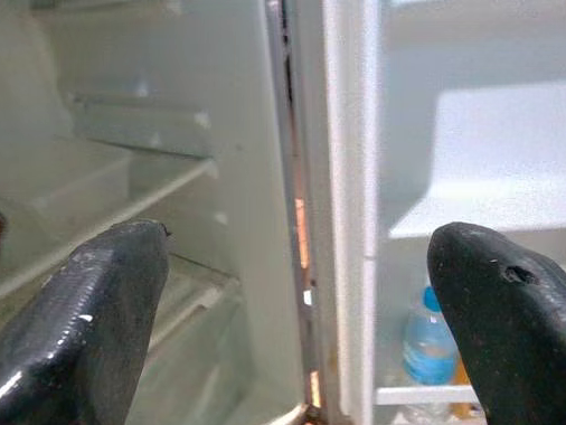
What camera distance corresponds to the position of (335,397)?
68.4 centimetres

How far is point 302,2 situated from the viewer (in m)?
0.38

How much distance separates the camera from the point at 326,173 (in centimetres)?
45.4

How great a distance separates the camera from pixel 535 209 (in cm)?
42.6

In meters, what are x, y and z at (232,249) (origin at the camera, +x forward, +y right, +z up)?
(0.605, -0.069, -0.050)

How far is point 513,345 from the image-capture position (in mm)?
72

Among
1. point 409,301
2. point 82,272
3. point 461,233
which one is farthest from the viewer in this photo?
point 409,301

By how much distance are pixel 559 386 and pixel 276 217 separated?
0.47 metres

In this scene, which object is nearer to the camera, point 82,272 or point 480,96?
point 82,272

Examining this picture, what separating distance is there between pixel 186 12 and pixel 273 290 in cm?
35.3

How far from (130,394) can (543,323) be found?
0.224 ft

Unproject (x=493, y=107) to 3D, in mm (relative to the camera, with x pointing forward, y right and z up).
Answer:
(419, 193, 96)

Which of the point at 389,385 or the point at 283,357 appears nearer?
the point at 389,385

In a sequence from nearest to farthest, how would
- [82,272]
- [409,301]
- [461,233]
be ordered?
[82,272], [461,233], [409,301]

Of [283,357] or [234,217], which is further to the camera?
[283,357]

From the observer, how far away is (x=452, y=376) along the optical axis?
0.56 meters

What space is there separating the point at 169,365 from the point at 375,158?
1.163 feet

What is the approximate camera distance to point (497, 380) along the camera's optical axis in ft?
0.26

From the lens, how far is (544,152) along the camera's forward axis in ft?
1.44

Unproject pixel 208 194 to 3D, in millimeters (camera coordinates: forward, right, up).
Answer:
(567, -94, 23)

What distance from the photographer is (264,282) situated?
608mm

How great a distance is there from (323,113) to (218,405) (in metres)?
0.47
